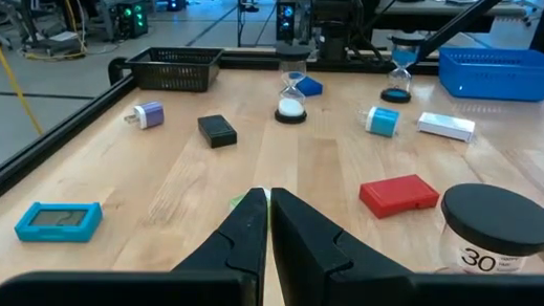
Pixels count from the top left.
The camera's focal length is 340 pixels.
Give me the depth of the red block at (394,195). 30.9 cm
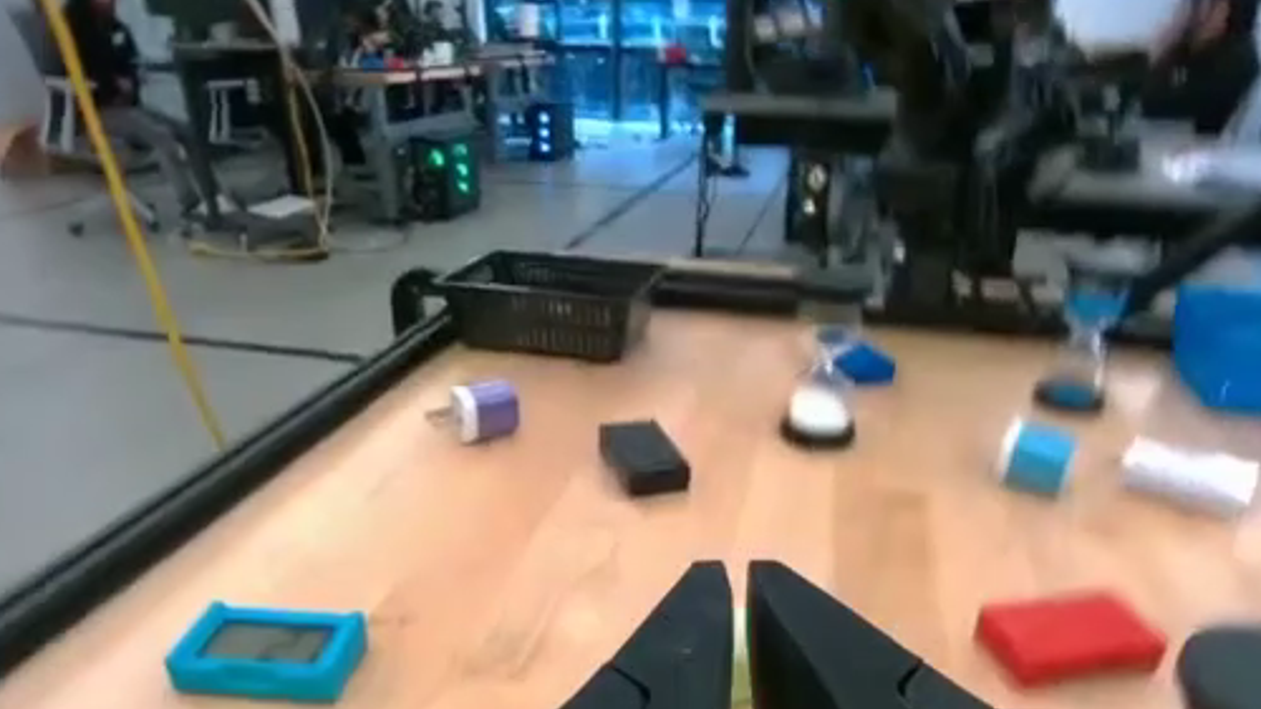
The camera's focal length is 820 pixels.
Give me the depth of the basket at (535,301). 59.2 cm
